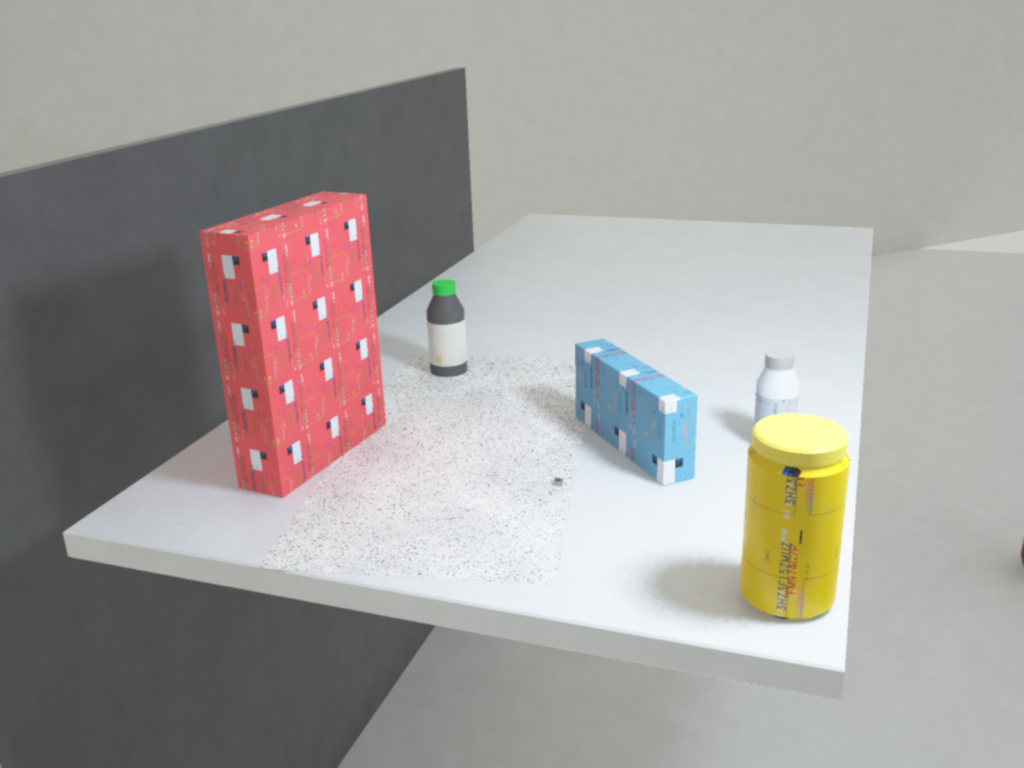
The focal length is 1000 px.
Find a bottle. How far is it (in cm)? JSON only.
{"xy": [446, 331], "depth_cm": 127.1}
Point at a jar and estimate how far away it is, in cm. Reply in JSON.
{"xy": [794, 515], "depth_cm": 74.6}
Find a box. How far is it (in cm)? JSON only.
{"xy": [637, 410], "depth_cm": 101.9}
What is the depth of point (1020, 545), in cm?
250.5
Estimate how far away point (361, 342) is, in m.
1.091
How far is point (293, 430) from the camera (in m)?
1.001
